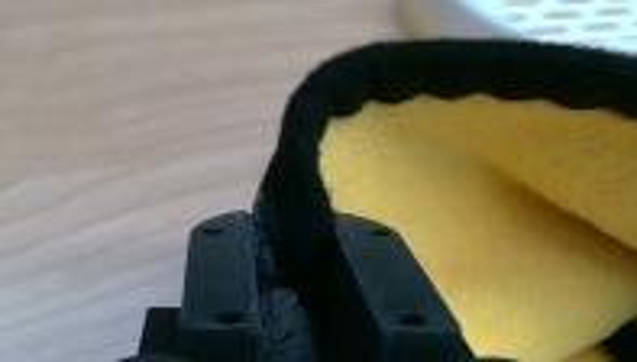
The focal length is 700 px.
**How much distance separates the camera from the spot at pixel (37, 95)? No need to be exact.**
191 millimeters

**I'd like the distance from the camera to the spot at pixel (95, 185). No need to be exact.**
177 millimeters

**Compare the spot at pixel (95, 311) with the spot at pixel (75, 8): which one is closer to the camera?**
the spot at pixel (95, 311)

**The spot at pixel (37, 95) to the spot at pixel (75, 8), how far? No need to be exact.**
44 millimeters

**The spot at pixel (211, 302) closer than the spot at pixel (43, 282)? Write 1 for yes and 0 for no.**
1

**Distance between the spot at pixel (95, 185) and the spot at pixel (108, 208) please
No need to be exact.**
8 millimeters

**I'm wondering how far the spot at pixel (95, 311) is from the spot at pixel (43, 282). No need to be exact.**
14 millimeters

